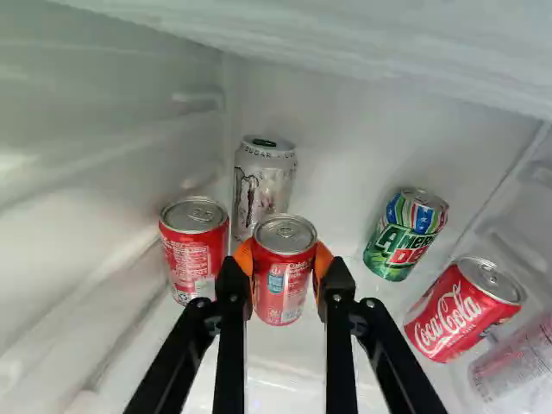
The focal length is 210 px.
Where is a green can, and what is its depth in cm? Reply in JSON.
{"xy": [406, 232], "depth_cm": 24.3}
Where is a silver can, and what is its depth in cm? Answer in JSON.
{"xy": [264, 185], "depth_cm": 19.9}
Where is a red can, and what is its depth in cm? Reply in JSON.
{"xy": [284, 276], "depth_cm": 12.8}
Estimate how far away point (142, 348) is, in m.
0.189
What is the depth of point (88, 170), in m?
0.115
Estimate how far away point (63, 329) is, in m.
0.117
